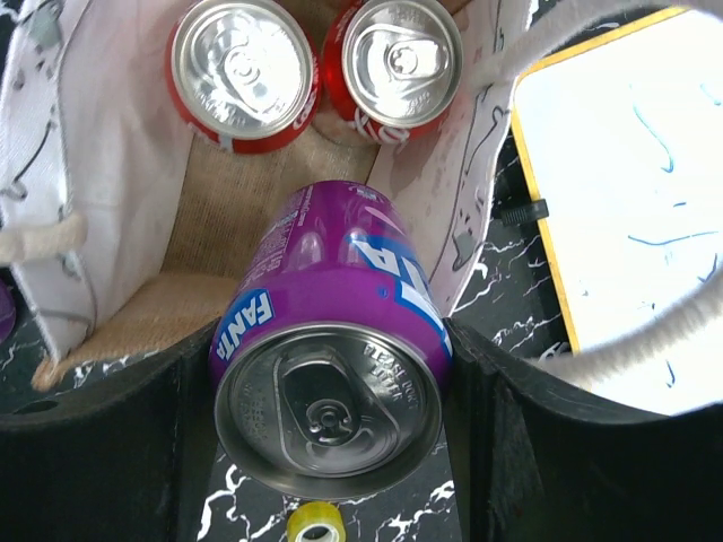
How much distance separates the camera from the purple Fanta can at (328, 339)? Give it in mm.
96
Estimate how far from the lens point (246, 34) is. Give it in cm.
17.2
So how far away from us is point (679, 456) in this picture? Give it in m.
0.043
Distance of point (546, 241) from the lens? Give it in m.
0.323
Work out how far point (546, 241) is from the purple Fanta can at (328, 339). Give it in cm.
27.0
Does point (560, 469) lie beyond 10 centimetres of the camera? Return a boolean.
false
